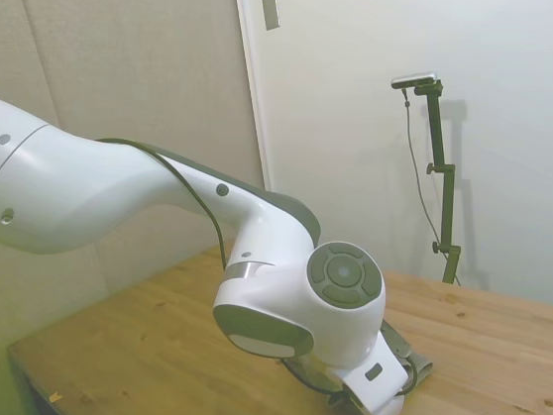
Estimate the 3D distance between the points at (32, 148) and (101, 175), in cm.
5.4
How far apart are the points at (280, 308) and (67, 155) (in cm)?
23.1
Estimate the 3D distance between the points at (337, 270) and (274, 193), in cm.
14.1
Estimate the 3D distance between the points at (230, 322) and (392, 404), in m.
0.222
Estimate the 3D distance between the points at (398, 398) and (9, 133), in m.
0.473
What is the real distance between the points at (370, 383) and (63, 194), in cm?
36.2
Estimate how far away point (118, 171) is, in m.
0.349
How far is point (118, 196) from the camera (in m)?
0.344
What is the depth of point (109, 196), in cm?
33.6
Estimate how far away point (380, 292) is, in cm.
35.6
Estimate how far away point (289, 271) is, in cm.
37.3
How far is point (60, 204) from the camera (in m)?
0.309
